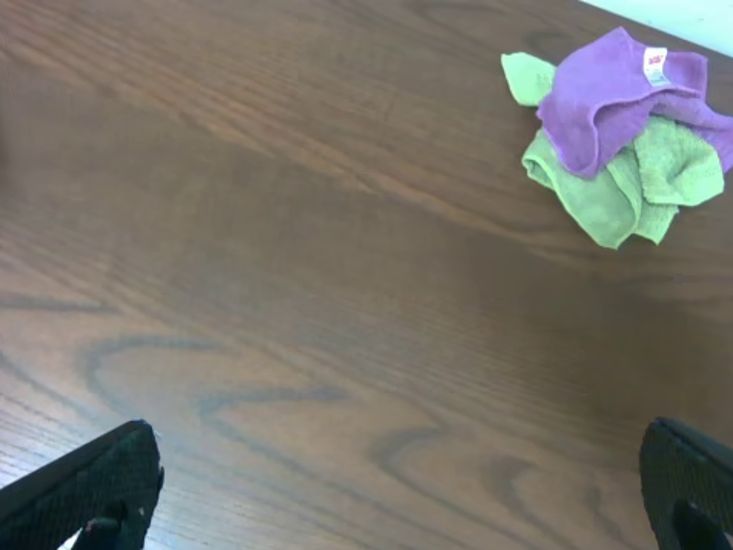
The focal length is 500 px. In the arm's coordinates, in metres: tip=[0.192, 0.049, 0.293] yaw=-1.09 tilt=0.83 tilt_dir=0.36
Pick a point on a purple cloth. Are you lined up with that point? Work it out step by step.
Purple cloth: pixel (603, 100)
Going straight down, the gripper lands at: (341, 475)
Error right in the image ≈ 0.210 m
Error up in the image ≈ 0.300 m
Image right, in the arm's axes = (cos(yaw), sin(yaw)) = (cos(-1.09), sin(-1.09)) = (0.462, -0.887)
Image up, in the arm's axes = (-sin(yaw), cos(yaw)) = (0.887, 0.462)
Move = error right * image right + error up * image up = 0.210 * (0.462, -0.887) + 0.300 * (0.887, 0.462) = (0.363, -0.048) m
Target = tip + move = (0.192, 0.049) + (0.363, -0.048) = (0.555, 0.001) m
Length of the move = sqrt(0.363^2 + (-0.048)^2) = 0.366 m
Lined up (within 0.02 m)? 0.366 >= 0.02, so no
